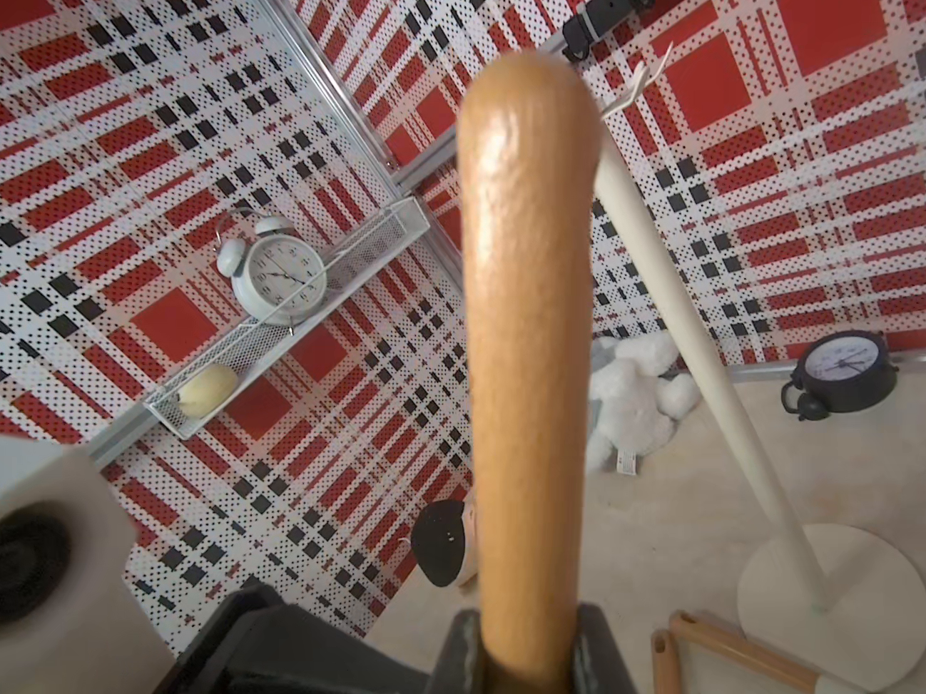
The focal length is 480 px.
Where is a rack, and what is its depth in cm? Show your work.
Position in the image: (255, 344)
Edges: (161, 422), (421, 205)
Size in pixels = sqrt((421 - 161)**2 + (422 - 205)**2) = 339 px
Actual size ~ 45.2 cm
Depth = focal length * actual size / size in pixels = 480 * 45.2 / 339 = 64.0 cm
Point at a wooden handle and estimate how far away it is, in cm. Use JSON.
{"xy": [720, 641], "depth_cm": 40.8}
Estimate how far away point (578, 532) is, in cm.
6.9
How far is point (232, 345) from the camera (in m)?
0.610
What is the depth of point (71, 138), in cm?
59.3
